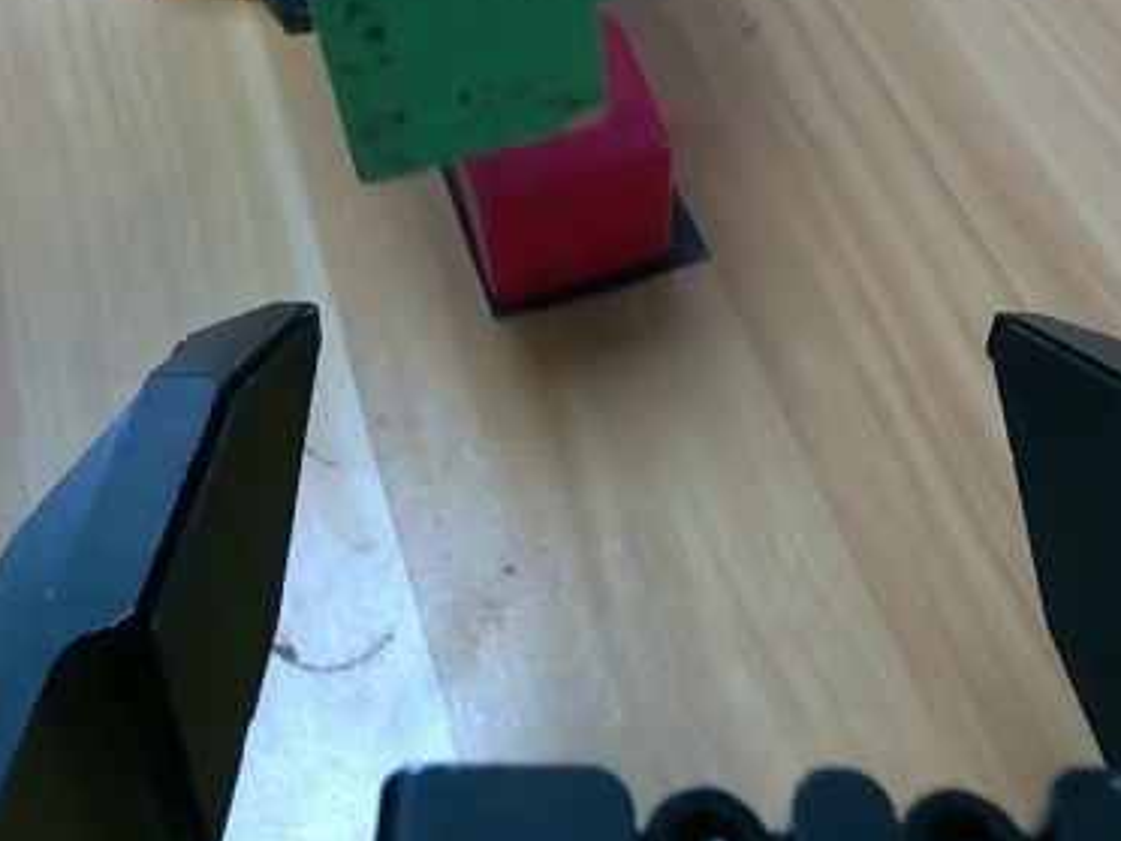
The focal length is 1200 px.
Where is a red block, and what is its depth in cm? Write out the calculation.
Position in the image: (568, 209)
Endpoints: (463, 191), (664, 124)
Apparent size = √((664 − 463)² + (191 − 124)²) = 212 px
Physical size ≈ 4.0 cm
Distance from the camera = focal length × physical size ÷ apparent size = 1200 × 4.0 ÷ 212 = 22.6 cm
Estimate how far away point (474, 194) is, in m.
0.225
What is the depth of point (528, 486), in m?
0.235
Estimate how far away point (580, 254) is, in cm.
24.9
